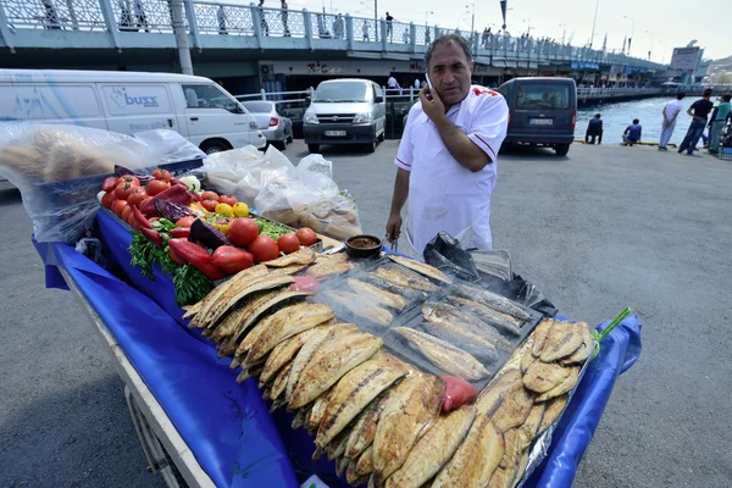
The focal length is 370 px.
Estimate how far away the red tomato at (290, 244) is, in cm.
209.8
